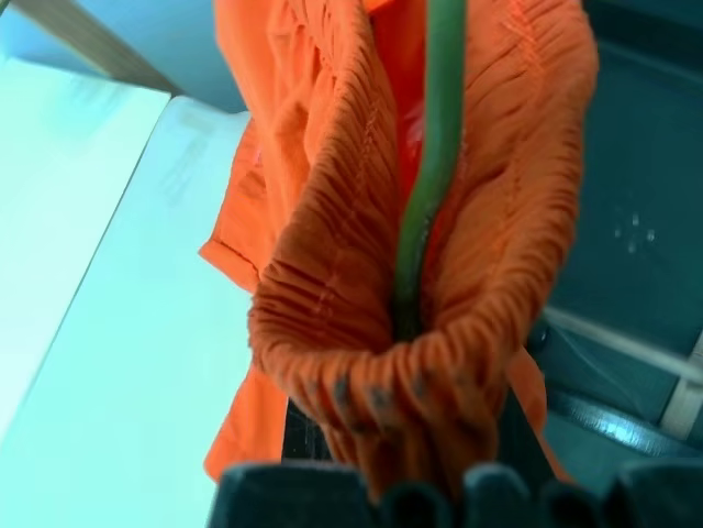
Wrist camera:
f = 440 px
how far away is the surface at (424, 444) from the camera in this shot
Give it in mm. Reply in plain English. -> From the lens, the surface at (424, 444) is about 81mm away.
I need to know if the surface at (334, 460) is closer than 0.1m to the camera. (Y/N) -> Y
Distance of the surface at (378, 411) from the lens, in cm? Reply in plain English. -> The range from the camera to the surface at (378, 411) is 7.9cm.
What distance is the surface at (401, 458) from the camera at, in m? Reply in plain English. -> From the lens, the surface at (401, 458) is about 0.081m away.
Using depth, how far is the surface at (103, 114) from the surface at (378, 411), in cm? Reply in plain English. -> The distance from the surface at (103, 114) to the surface at (378, 411) is 59.1cm.
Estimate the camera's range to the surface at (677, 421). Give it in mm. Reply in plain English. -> The range from the camera to the surface at (677, 421) is 766mm.
